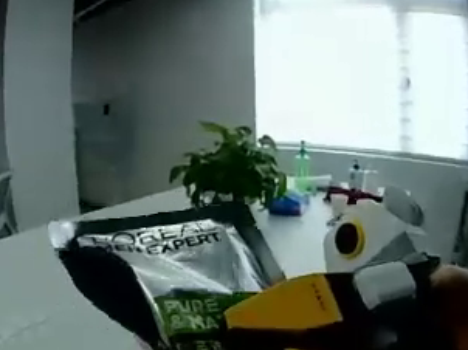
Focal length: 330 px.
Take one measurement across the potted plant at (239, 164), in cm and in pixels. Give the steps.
Physical span ≈ 33.4 cm
Endpoints: (182, 164), (276, 164)
Apparent span = 276 - 182 = 94 px
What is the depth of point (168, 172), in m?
3.214
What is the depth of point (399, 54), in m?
1.911
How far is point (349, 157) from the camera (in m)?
2.281
